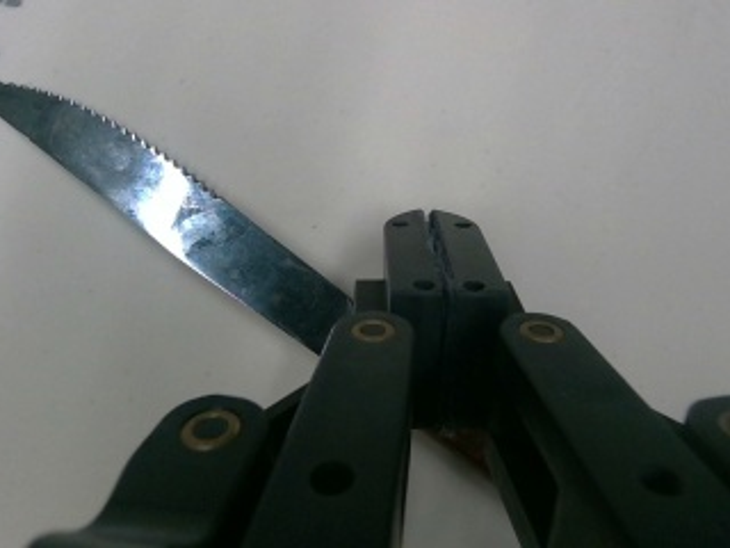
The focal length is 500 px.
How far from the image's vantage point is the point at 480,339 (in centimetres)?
7.6

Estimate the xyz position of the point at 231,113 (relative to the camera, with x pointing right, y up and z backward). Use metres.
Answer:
(-0.029, 0.035, -0.109)

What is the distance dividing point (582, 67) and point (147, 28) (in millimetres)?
99

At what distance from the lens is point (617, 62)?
114mm

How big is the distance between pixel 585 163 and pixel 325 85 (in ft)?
0.204

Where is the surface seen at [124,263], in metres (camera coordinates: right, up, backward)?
(-0.050, 0.002, -0.107)

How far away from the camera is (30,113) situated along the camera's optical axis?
0.107 m

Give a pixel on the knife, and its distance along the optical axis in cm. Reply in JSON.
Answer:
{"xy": [165, 211], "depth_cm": 10.8}

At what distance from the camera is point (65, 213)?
0.350 feet

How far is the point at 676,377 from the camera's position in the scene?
0.362 feet

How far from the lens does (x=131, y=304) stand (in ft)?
0.349

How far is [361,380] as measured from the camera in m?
0.060

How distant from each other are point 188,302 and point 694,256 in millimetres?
116

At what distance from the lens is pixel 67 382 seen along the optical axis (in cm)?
10.5

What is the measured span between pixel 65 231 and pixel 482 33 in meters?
0.102
